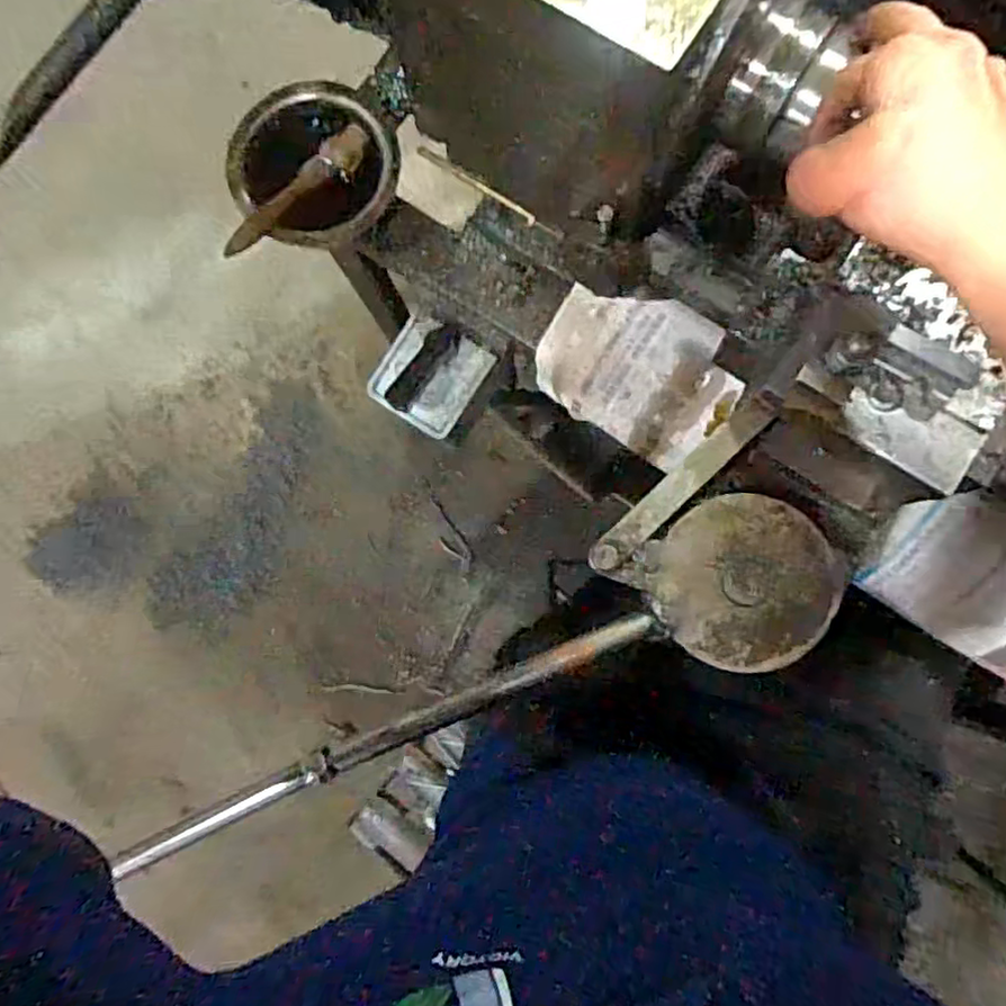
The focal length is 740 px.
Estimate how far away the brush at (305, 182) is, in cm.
59.0
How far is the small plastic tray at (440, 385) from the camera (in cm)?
67.3
